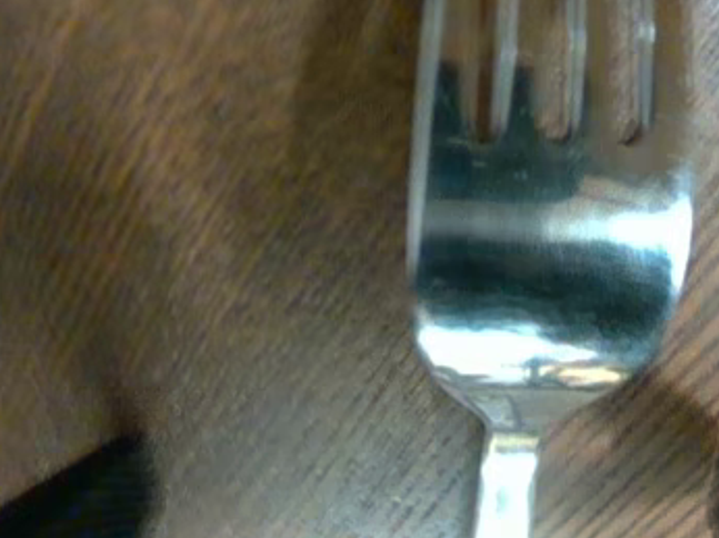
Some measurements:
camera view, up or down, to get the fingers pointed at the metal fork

Go up to aim at the metal fork.

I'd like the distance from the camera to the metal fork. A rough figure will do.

Maybe 7 centimeters.

